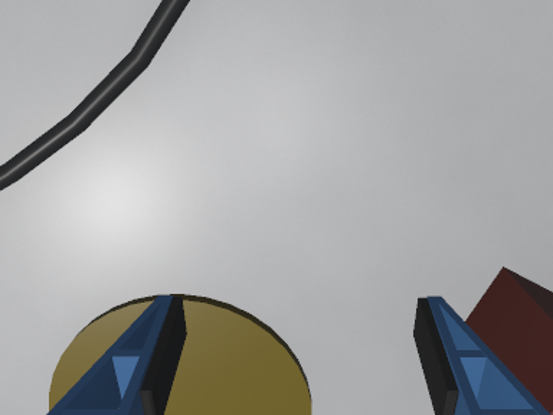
Question: Quick one: the surface at [376, 18] nearer the lens than the coaster at [212, 409]? Write 1 for yes and 0 for no.
Answer: 1

Question: Depth estimate for the surface at [477, 105], please. In inches, please.
Answer: 5.8 inches

Question: how about the surface at [516, 261], is it farther than 3 inches from the camera
Write 1 for yes and 0 for no.
Answer: 1

Question: If I'm looking through this camera, how far away is the surface at [467, 304] in inches?
Answer: 6.5 inches

Question: From where this photo was taken, how far away is the surface at [78, 396] in inches?
Answer: 4.1 inches

Question: Which of the surface at [378, 71] and the surface at [35, 265] is at the front, depth-wise?
Answer: The surface at [378, 71]

